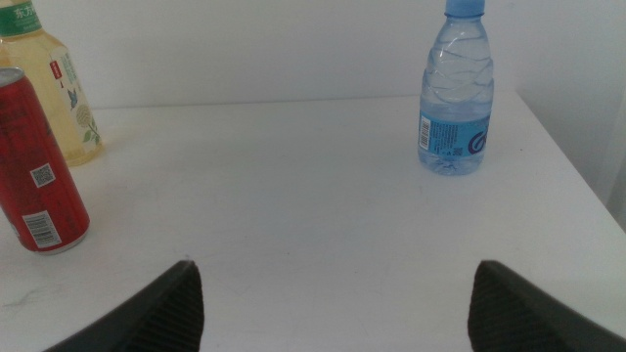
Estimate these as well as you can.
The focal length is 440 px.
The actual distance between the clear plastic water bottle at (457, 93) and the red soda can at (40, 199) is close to 36.2cm.
